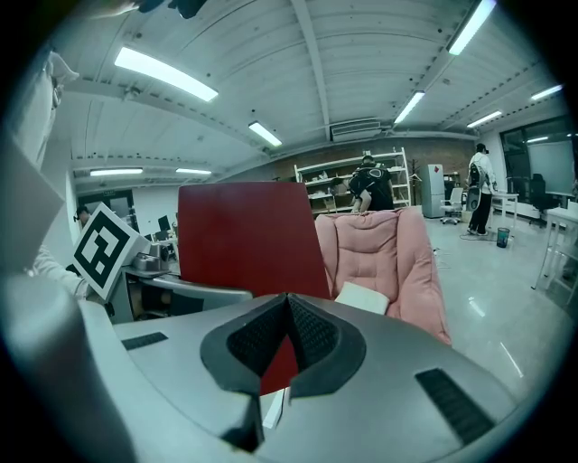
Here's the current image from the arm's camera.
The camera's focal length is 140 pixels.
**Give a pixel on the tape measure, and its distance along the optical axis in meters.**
I can't spot any tape measure.

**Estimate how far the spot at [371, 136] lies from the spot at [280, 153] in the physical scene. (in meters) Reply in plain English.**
From the spot at [280, 153] to the spot at [371, 136] it is 2.75 meters.

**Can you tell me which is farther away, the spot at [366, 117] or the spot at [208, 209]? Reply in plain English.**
When the spot at [366, 117] and the spot at [208, 209] are compared by camera distance, the farther is the spot at [366, 117].

